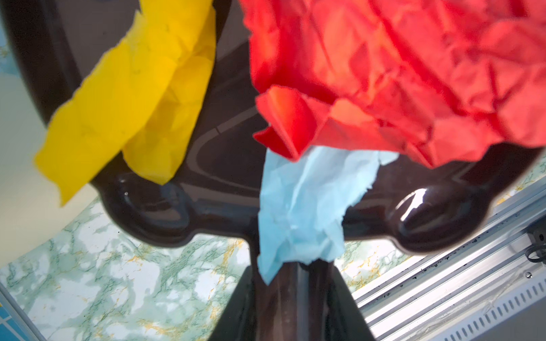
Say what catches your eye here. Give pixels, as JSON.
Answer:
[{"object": "light blue scrap", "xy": [303, 211]}, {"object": "yellow scrap", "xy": [147, 92]}]

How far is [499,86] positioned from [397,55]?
2.7 cm

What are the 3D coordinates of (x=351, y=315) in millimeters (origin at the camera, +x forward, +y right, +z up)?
(62, 21, -35)

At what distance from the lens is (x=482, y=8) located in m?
0.050

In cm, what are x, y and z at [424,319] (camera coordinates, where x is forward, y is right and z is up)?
(38.4, 25.3, -23.0)

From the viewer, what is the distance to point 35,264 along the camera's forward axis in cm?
38.3

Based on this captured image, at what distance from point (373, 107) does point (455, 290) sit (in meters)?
0.460

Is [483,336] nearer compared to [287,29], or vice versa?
[287,29]

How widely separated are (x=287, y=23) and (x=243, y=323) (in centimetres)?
7.7

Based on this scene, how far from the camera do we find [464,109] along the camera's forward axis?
0.057 metres

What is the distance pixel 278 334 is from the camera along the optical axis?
6.8cm

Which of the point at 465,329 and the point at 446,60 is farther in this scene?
the point at 465,329

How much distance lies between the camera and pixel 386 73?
58 millimetres

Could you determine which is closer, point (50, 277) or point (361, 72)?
point (361, 72)

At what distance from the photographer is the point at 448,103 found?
0.058 meters

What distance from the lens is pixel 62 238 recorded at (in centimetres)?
37.3

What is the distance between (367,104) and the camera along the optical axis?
6.2 centimetres
